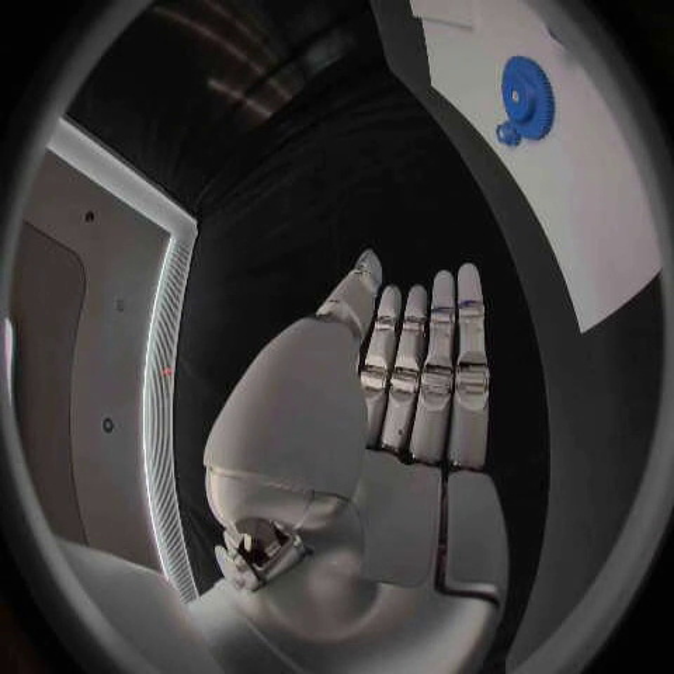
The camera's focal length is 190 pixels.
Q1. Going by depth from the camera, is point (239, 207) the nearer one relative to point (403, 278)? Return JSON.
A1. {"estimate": false}

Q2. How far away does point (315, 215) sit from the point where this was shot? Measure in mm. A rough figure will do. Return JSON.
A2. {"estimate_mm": 810}

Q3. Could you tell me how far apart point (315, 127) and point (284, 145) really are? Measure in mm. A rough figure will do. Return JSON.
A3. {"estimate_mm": 260}

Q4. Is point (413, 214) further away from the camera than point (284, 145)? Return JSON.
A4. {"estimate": false}

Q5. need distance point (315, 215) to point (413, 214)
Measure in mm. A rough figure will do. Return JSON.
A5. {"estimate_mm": 441}

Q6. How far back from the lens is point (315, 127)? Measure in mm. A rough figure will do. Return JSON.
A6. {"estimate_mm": 978}

